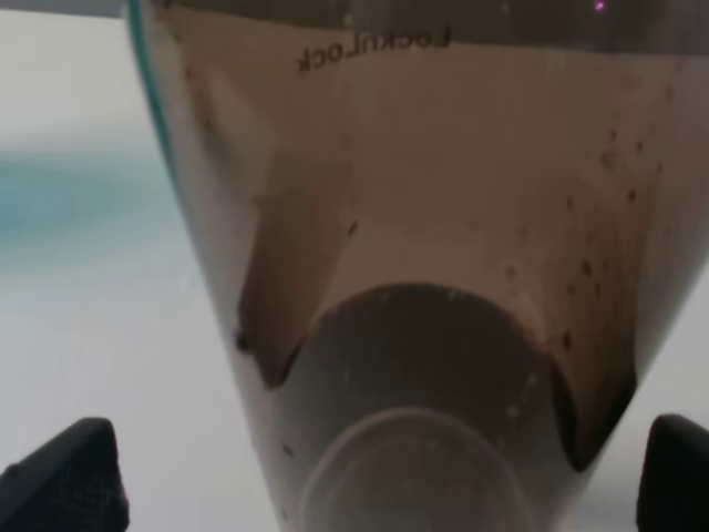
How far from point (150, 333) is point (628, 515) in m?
0.185

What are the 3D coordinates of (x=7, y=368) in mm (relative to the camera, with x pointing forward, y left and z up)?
(257, 132, -38)

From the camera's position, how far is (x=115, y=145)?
335mm

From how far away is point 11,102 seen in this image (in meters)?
0.355

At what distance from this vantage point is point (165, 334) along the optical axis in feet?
0.875

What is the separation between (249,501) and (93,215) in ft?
0.505

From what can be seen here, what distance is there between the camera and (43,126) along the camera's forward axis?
1.126 feet

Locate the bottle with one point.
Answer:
(421, 222)

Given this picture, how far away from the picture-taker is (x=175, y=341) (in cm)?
26.4

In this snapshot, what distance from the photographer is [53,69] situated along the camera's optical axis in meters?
0.372

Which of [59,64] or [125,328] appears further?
[59,64]

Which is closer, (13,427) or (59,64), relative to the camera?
(13,427)

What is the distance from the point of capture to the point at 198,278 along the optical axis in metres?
0.284

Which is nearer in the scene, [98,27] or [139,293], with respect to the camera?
[139,293]

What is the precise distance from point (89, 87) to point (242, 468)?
0.234 meters

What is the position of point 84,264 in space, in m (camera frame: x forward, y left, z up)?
(0.289, 0.116, 0.001)

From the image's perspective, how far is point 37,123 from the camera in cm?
34.5

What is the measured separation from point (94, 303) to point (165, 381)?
0.050 meters
